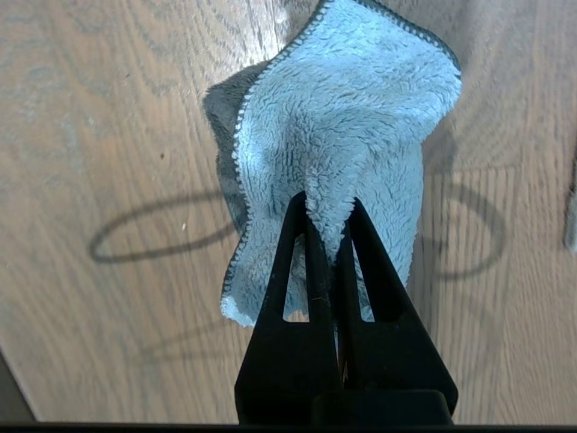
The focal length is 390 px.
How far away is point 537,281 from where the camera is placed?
0.24 metres

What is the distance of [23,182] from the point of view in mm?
239

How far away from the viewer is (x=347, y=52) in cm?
15.2

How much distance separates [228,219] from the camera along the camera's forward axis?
0.786 ft

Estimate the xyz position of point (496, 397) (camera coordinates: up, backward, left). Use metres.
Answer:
(-0.131, -0.280, -0.150)

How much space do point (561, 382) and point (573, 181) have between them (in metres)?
0.15

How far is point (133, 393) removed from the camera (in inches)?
12.02

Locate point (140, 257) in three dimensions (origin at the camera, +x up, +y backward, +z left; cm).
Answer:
(-2.6, -25.5, 9.6)

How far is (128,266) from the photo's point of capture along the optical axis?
0.26m

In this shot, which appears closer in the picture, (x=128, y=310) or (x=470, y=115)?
(x=470, y=115)

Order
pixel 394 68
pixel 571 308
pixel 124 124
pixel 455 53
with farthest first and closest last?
pixel 571 308, pixel 124 124, pixel 455 53, pixel 394 68

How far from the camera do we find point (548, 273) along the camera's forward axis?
236 millimetres

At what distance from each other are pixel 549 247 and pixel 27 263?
330mm

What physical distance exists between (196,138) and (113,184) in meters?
0.06

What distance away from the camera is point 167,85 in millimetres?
210

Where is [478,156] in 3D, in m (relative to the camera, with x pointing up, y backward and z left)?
(0.032, -0.212, -0.102)

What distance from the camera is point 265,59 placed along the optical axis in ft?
0.66

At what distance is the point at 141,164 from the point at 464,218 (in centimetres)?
19.0

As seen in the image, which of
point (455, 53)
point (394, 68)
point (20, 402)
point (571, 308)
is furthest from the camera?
point (20, 402)

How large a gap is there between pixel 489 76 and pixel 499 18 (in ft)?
0.08

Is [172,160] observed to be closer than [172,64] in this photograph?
No

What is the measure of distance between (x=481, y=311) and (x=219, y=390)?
0.644ft

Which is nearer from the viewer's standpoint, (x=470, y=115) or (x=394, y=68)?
(x=394, y=68)
